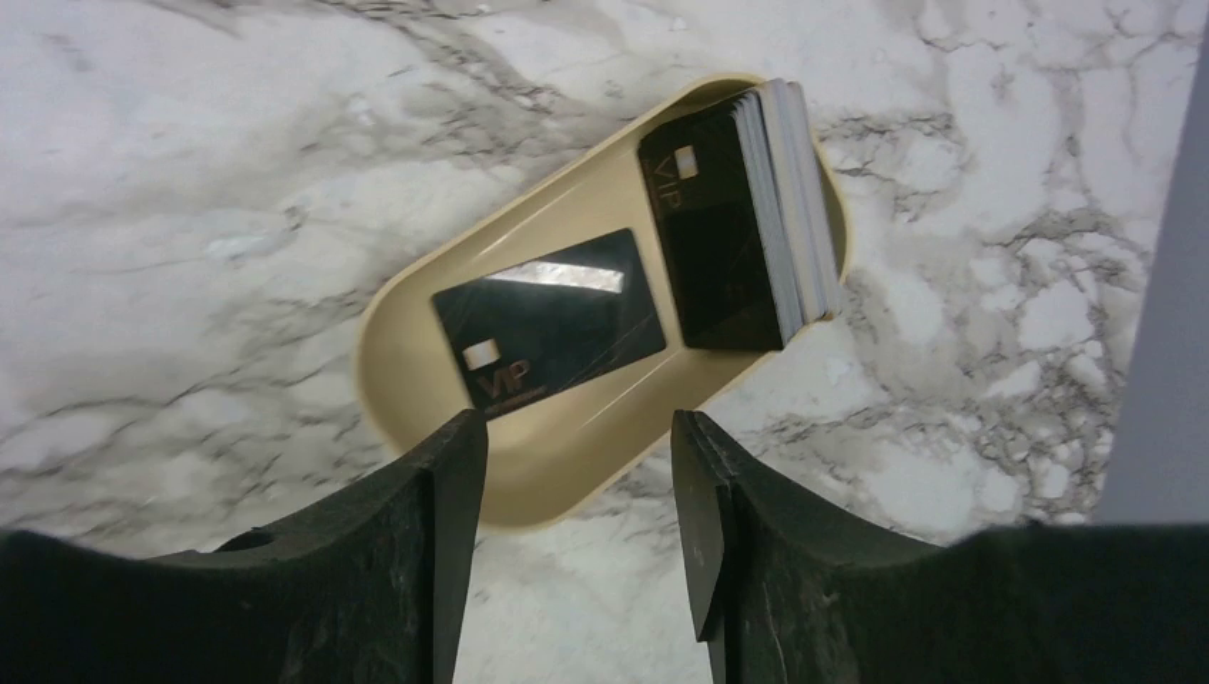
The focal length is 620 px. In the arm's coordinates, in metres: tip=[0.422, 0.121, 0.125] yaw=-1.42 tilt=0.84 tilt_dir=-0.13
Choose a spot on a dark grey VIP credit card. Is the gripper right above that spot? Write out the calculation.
Dark grey VIP credit card: at (552, 321)
Where the gripper would land: (512, 372)
Offset right in the image ≈ 0.016 m
Offset up in the image ≈ 0.021 m
Image right, in the arm's axes = (cos(yaw), sin(yaw)) = (cos(-1.42), sin(-1.42)) = (0.150, -0.989)
Image up, in the arm's axes = (-sin(yaw), cos(yaw)) = (0.989, 0.150)
Move = offset right × image right + offset up × image up = 0.016 × (0.150, -0.989) + 0.021 × (0.989, 0.150) = (0.023, -0.013) m
Goal = tip + move = (0.422, 0.121) + (0.023, -0.013) = (0.445, 0.108) m
Distance to move = √(0.023² + (-0.013)²) = 0.026 m
Lined up (within 0.02 m)? 0.026 ≥ 0.02, so no
